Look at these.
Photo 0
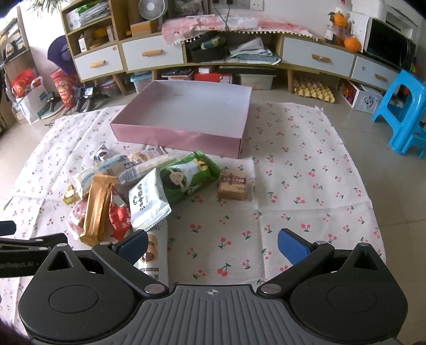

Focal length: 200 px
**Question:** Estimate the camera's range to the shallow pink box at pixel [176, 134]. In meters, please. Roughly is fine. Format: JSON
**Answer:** {"result_m": 0.31}

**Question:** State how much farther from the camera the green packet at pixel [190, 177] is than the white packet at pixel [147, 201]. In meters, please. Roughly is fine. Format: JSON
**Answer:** {"result_m": 0.04}

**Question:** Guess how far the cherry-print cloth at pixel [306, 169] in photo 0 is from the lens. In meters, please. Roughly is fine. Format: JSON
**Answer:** {"result_m": 0.30}

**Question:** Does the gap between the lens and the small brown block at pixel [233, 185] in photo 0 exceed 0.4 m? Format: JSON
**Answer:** {"result": false}

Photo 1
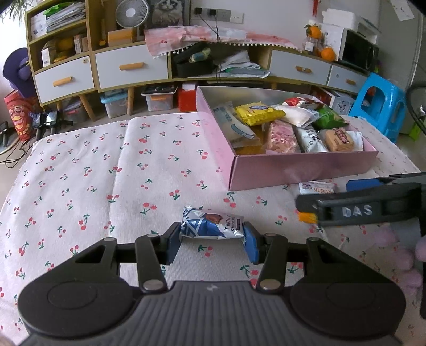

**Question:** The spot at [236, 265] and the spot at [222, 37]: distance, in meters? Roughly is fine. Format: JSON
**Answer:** {"result_m": 0.88}

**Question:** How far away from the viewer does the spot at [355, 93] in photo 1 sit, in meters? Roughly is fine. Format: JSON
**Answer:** {"result_m": 0.98}

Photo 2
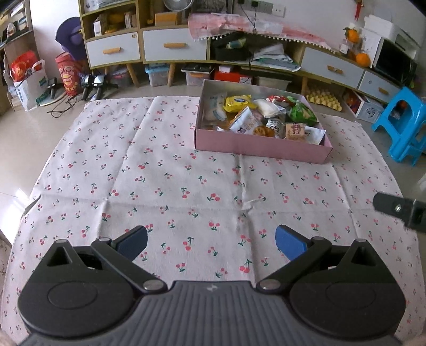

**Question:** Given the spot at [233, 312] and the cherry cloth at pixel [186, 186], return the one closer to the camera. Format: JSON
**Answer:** {"result": "spot at [233, 312]"}

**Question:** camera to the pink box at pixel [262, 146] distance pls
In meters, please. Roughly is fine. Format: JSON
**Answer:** {"result_m": 0.28}

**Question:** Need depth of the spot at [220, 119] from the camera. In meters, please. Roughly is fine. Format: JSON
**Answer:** {"result_m": 0.31}

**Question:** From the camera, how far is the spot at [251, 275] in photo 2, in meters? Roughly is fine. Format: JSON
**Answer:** {"result_m": 0.19}

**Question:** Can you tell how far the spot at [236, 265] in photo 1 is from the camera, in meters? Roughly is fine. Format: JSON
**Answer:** {"result_m": 0.13}

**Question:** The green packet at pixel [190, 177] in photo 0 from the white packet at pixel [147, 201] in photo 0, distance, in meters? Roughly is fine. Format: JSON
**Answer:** {"result_m": 0.07}

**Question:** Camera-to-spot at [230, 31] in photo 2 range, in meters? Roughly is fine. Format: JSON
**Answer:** {"result_m": 0.72}

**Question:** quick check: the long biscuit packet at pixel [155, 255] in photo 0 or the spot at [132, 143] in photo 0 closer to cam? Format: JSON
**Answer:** {"result": "long biscuit packet at pixel [155, 255] in photo 0"}

